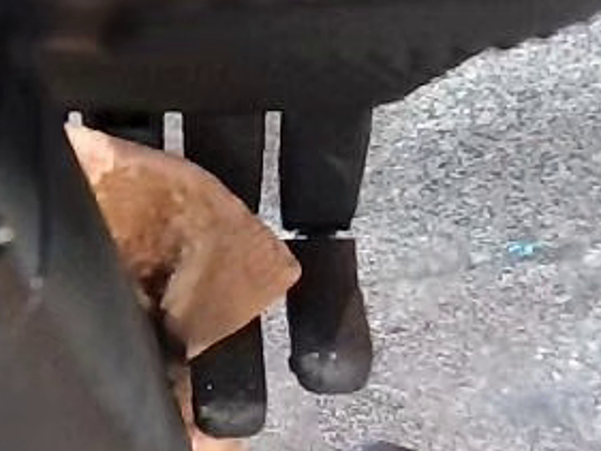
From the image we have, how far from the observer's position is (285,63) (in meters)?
0.065

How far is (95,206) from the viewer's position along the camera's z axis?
73mm

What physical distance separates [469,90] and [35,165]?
59.1cm

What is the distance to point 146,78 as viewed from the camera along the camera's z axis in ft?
0.214

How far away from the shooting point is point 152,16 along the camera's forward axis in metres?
0.055

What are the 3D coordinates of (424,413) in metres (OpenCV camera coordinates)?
(0.111, 0.174, 0.614)

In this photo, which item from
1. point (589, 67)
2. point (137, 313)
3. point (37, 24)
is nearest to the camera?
point (37, 24)

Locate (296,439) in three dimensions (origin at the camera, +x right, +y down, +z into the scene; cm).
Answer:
(-0.4, 21.6, 64.8)

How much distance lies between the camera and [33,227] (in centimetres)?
6.0

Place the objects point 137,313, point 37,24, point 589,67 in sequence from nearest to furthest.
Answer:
point 37,24
point 137,313
point 589,67

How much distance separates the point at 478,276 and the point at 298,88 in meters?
0.562

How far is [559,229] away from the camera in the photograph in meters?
0.595

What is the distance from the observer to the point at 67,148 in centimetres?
6.7

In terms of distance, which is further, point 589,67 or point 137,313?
point 589,67

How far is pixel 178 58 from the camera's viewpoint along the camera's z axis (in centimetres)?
6.1

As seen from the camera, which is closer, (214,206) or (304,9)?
(304,9)

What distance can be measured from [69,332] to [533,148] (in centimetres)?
57.9

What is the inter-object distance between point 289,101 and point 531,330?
22.30 inches

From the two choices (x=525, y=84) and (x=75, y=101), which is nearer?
(x=75, y=101)

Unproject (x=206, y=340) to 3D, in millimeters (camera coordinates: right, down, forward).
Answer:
(-17, 21, 118)

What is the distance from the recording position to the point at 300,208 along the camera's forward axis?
13.9 centimetres

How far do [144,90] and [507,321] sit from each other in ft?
1.890

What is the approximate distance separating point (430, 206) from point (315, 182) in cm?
49.9
